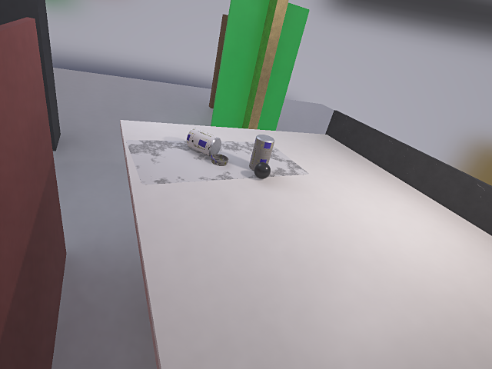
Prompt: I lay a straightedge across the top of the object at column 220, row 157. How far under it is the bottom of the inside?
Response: 1.4 centimetres.

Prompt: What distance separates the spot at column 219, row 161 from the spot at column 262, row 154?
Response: 15.7 centimetres.

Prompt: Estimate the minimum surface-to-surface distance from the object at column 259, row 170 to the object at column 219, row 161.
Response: 10.0 centimetres.

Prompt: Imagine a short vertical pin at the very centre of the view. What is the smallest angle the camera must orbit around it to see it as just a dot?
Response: 62°.

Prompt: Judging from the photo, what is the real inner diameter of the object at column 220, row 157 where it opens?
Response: 5.7 centimetres.

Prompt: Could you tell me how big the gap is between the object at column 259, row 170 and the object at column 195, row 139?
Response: 16.6 centimetres.

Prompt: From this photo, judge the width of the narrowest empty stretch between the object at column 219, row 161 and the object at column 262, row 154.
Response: 7.7 centimetres.

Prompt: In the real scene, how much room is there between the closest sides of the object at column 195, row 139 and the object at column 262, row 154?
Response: 12.3 centimetres.

